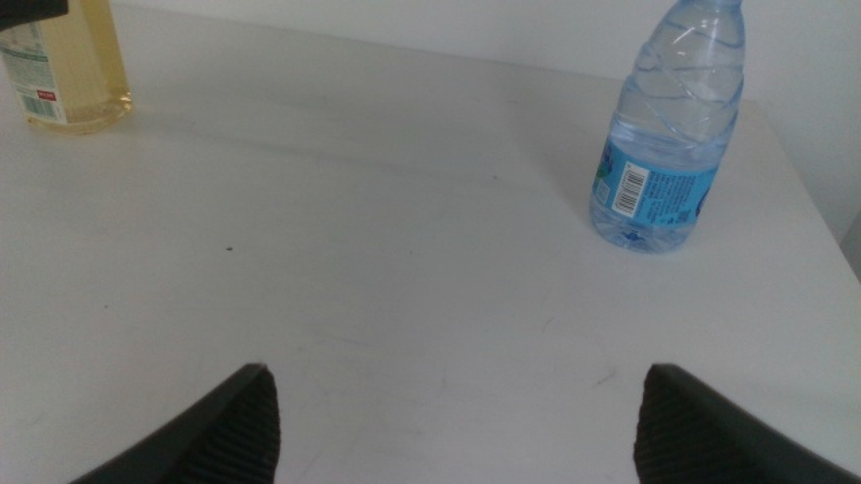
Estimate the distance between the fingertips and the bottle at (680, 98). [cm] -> About 25.8cm.
